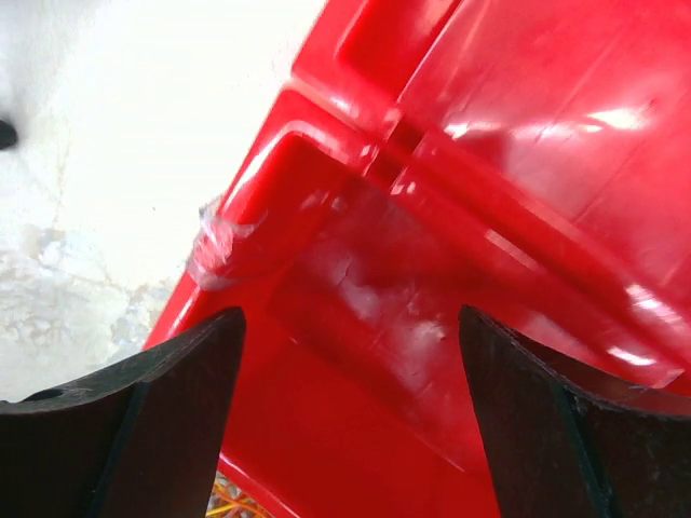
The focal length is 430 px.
Prompt: how much distance between gripper fingers and the bin at (x=351, y=421)
Answer in mm. Digits only.
Response: 68

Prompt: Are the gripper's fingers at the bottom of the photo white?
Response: No, they are black.

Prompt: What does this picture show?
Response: Two black gripper fingers are seen over glossy red plastic bins set side by side on a worn whitish surface.

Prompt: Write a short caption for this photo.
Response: Gripper over red bins

